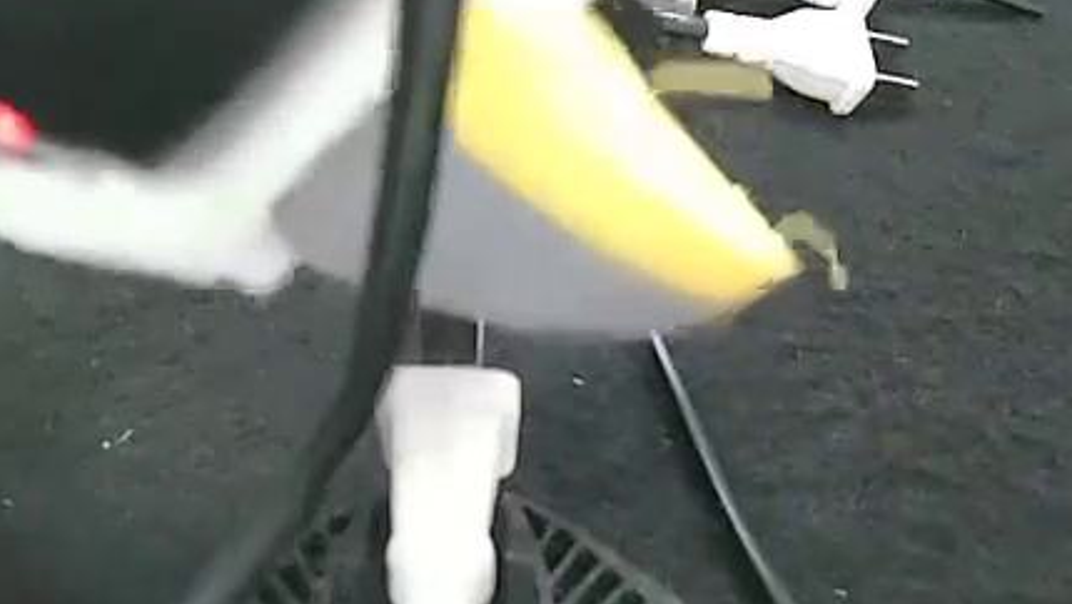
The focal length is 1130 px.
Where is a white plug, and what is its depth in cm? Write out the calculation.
Pixel: (813, 51)
Endpoints: (810, 11), (810, 96)
Apparent size = 96 - 11 = 85 px
Physical size ≈ 1.9 cm
Depth = focal length · physical size / apparent size = 1130 · 1.9 / 85 = 25.3 cm
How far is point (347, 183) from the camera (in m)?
0.088
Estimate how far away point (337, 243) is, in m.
0.092
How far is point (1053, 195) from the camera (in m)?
0.254
